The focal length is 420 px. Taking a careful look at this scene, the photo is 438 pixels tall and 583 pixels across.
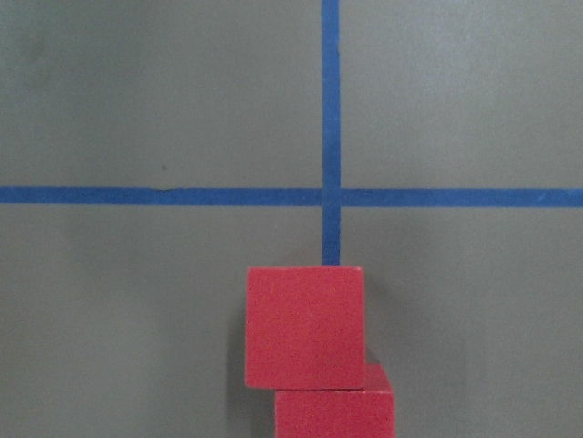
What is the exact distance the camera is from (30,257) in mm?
245

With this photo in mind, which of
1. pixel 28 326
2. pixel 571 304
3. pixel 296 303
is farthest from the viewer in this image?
pixel 28 326

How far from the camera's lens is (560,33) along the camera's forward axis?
0.747 ft

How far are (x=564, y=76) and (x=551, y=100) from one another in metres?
0.01

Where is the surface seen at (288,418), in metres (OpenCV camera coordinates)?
(-0.001, 0.081, 0.169)

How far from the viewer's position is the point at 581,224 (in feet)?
0.72

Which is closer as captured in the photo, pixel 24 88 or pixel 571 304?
pixel 571 304

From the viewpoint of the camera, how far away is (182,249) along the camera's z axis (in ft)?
0.78

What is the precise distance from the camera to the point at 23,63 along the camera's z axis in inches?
10.08

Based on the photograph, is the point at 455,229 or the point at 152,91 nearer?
the point at 455,229

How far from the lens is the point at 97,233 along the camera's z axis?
24.2 centimetres

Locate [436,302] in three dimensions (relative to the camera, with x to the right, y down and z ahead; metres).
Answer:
(0.076, 0.045, 0.221)

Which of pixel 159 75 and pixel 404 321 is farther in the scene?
pixel 159 75

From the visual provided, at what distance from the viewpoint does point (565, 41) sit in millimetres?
227

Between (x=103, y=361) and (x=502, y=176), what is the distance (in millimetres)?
241

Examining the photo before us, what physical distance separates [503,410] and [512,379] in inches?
0.64

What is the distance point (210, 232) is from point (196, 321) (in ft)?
0.16

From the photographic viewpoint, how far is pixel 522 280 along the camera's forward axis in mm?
218

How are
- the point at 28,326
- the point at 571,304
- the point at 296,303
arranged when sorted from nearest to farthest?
the point at 296,303 < the point at 571,304 < the point at 28,326

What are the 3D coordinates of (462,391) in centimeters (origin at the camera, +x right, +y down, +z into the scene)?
(8.8, 8.9, 21.6)

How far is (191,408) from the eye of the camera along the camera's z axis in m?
0.23

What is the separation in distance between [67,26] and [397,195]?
22.2 cm

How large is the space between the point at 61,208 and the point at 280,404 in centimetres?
17.1
